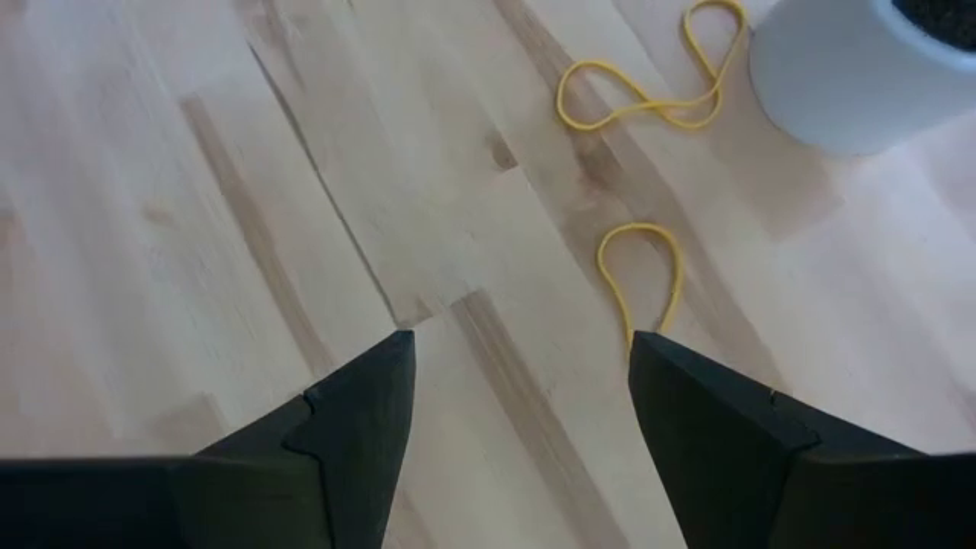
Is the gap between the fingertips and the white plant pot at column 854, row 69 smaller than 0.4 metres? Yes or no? yes
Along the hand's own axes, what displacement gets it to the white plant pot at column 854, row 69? right 0.135 metres; up 0.063 metres; forward 0.115 metres
